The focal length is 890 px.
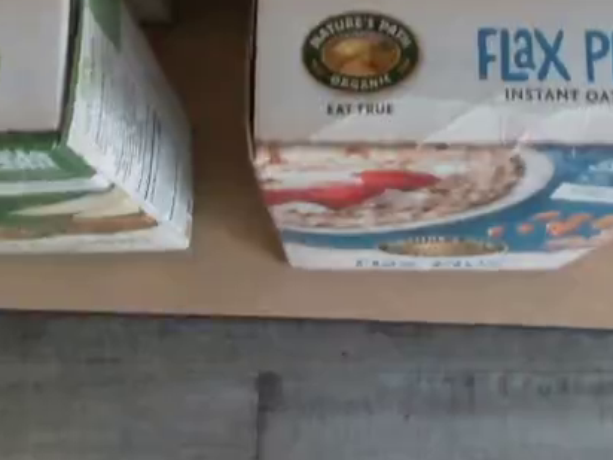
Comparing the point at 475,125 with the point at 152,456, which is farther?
the point at 152,456

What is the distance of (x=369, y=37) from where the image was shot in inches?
8.76

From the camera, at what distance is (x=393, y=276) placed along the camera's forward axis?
0.417m

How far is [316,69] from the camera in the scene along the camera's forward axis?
0.223 m

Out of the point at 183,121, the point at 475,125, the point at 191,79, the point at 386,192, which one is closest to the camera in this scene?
the point at 475,125

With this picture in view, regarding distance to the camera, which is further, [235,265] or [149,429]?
[149,429]

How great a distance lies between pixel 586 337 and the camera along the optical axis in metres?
0.489

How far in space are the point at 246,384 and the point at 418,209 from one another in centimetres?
23.8

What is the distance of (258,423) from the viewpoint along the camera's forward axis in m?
0.491

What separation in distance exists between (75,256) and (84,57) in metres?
0.203

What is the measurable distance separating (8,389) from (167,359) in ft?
0.285

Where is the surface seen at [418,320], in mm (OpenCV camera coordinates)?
(53, 43, 420)

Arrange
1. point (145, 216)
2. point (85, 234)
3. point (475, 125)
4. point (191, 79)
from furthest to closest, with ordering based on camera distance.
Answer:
point (191, 79), point (85, 234), point (145, 216), point (475, 125)

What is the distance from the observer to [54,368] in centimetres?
49.9

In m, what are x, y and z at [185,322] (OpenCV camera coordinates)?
(-0.067, 0.051, 0.499)

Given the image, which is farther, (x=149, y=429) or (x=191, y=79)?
(x=149, y=429)

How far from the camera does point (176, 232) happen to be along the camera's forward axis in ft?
1.252

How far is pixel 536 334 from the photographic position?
19.29 inches

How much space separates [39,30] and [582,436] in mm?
371

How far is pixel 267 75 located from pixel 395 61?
0.032 metres

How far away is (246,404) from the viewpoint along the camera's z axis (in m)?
0.492

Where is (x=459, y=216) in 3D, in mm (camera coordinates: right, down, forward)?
(50, -4, 291)

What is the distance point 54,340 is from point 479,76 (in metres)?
0.349
